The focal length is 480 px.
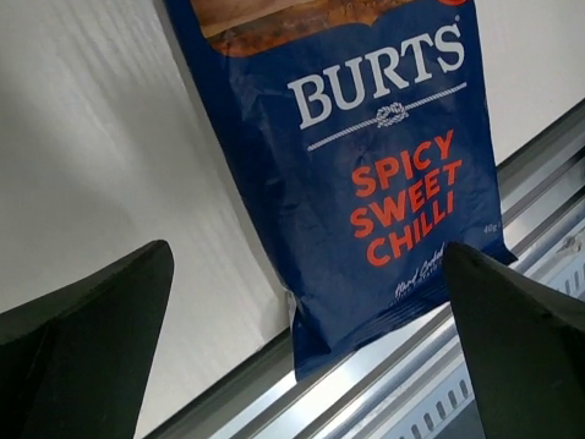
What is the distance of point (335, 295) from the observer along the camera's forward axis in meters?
0.206

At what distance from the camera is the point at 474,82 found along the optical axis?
203 mm

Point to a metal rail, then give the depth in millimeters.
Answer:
(437, 387), 303 millimeters

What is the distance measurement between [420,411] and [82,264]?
0.226 metres

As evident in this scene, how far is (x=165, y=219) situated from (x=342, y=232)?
0.070m

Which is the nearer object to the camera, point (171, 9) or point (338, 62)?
point (171, 9)

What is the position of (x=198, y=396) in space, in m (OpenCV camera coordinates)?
(-0.042, 0.079, 0.220)

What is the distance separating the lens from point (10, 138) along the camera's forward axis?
0.507 feet

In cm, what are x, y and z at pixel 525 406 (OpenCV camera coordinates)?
(4.6, 3.7, 9.4)

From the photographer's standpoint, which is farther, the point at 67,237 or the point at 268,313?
the point at 268,313

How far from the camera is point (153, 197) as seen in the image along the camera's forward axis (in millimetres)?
182

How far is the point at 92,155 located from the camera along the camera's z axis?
167mm

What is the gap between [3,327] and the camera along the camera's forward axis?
85mm

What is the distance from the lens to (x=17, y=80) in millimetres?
150

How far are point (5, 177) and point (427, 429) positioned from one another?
28.1 cm

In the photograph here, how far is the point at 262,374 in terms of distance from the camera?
23.4 centimetres

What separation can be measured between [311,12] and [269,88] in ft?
0.101

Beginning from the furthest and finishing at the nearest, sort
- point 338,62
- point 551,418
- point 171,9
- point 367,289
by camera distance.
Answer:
point 367,289, point 338,62, point 171,9, point 551,418
